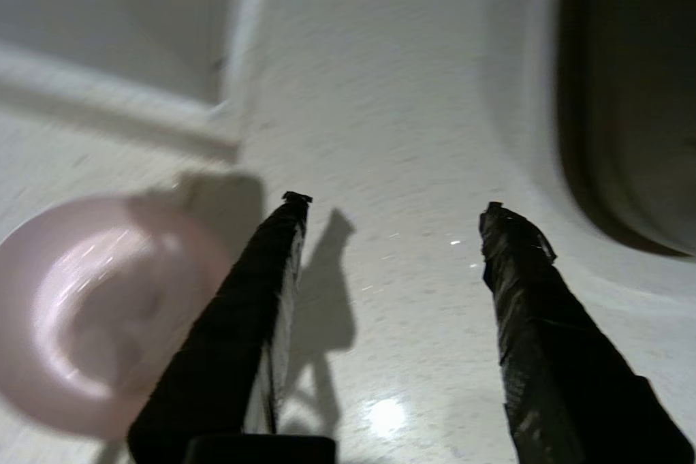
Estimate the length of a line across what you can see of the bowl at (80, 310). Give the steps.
True size ≈ 13.5 cm
Edges: (18, 409), (151, 199)
Size in pixels = sqrt((151 - 18)^2 + (409 - 199)^2) = 249 px
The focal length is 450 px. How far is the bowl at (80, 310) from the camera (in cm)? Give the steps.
Depth = focal length * true size / size in pixels = 450 * 13.5 / 249 = 24.4 cm
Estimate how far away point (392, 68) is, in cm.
36.4
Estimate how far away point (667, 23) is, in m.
0.265
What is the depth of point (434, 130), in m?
0.366
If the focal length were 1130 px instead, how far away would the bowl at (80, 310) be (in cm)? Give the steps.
Depth = focal length * true size / size in pixels = 1130 * 13.5 / 249 = 61.3 cm
